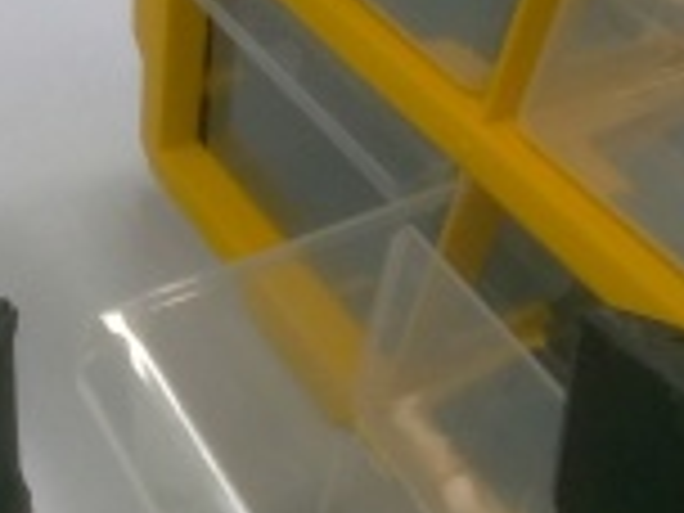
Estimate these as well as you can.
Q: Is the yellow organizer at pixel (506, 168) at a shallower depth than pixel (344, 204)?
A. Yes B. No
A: A
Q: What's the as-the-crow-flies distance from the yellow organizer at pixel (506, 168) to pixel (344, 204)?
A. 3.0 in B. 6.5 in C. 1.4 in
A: A
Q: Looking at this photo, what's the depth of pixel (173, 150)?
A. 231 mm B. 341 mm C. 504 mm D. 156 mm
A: B
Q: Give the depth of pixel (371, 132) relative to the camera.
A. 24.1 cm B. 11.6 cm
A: A
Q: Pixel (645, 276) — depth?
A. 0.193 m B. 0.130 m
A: A
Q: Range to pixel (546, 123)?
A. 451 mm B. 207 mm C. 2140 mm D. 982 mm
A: B
